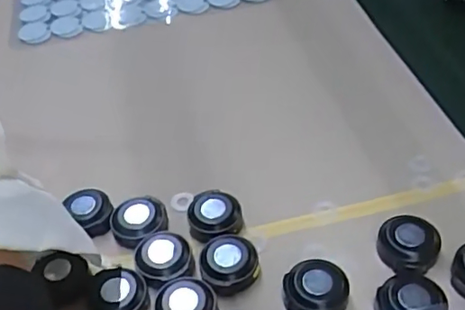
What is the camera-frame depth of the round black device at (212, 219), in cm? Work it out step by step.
Edge pixels: (187, 217), (243, 217)
Real size across the view ≈ 3.0 cm
Size in pixels = 243 − 187 = 56 px
Focal length ≈ 560 px
Depth = focal length × real size ÷ size in pixels = 560 × 3.0 ÷ 56 = 30.0 cm
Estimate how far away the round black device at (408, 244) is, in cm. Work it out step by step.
Edge pixels: (376, 244), (441, 244)
Real size across the view ≈ 3.2 cm
Size in pixels = 441 − 376 = 65 px
Depth = focal length × real size ÷ size in pixels = 560 × 3.2 ÷ 65 = 27.6 cm
